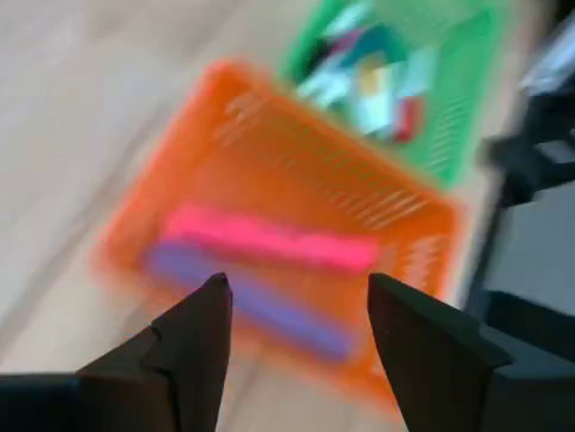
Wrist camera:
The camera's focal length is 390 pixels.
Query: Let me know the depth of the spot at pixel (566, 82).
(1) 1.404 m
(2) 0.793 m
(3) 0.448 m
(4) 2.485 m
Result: (3) 0.448 m
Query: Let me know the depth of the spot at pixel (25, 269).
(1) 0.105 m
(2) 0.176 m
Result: (2) 0.176 m
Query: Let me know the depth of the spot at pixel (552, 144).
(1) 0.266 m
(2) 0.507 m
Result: (2) 0.507 m
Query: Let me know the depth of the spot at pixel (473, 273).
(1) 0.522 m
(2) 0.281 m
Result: (2) 0.281 m
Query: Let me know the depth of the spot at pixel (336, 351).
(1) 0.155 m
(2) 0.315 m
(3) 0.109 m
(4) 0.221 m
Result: (4) 0.221 m
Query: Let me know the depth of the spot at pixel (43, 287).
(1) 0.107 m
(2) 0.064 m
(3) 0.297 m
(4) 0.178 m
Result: (4) 0.178 m
